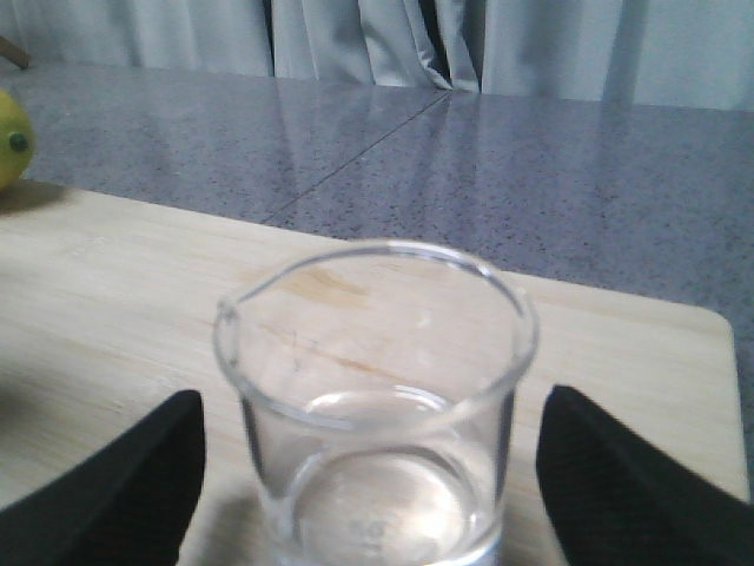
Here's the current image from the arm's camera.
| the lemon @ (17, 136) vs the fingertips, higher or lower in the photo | higher |
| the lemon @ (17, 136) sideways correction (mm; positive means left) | +168 |
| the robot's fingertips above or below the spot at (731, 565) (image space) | above |
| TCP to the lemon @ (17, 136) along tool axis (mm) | 180 |
